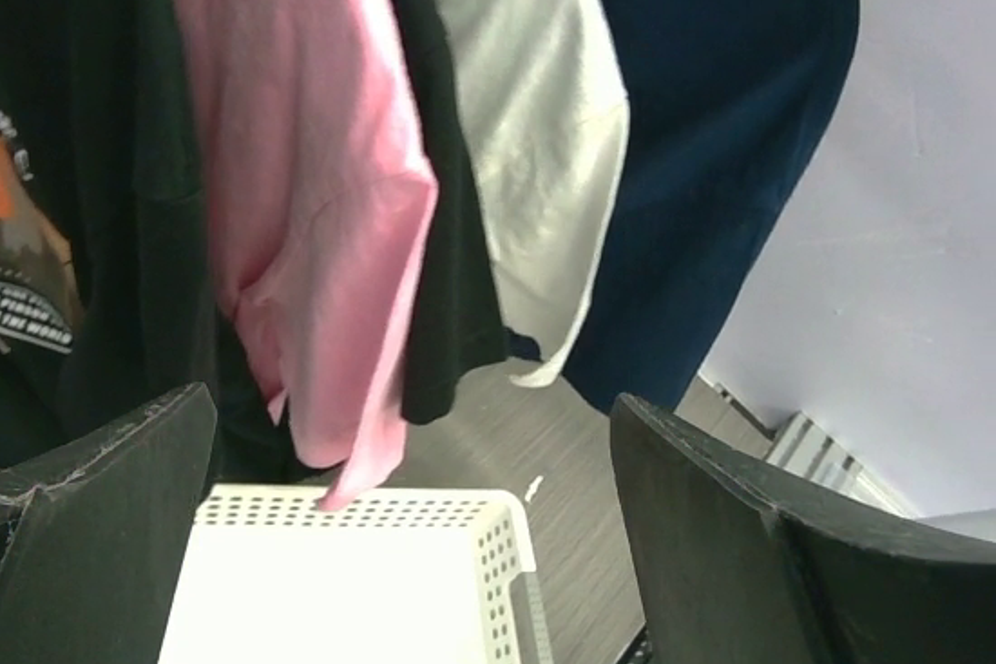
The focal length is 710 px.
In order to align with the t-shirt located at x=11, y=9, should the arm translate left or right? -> Left
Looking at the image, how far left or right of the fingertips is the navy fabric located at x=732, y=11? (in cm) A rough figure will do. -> Right: 16 cm
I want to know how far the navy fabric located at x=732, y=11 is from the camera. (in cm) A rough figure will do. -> 35 cm
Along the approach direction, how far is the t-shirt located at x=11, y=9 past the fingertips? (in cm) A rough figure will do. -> 16 cm
